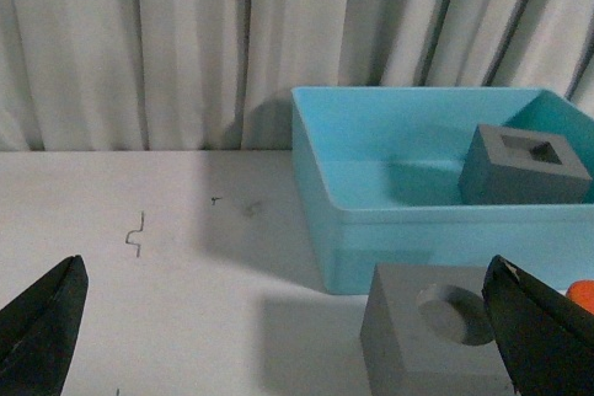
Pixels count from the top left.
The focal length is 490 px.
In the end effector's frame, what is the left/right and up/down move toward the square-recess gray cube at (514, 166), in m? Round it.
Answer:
0.26 m to the right, then 0.17 m down
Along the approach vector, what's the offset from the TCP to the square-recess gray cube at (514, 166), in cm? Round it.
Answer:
32 cm
